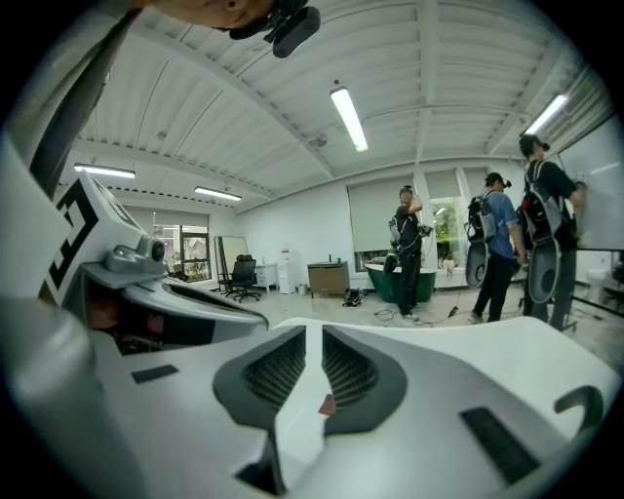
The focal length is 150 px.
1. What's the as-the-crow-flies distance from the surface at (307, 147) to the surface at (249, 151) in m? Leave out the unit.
1.02
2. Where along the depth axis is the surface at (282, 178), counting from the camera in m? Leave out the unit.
3.29
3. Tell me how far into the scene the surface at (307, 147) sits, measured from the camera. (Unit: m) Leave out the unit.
2.11
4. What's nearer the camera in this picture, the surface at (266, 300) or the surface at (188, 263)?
surface at (266, 300)
